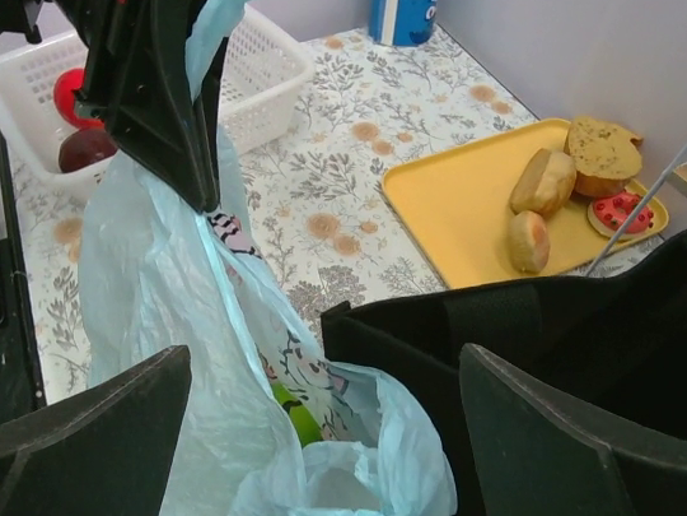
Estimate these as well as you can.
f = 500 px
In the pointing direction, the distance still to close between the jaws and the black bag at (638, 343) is 2.7 inches.
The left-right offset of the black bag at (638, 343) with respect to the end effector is 6.5 inches right.
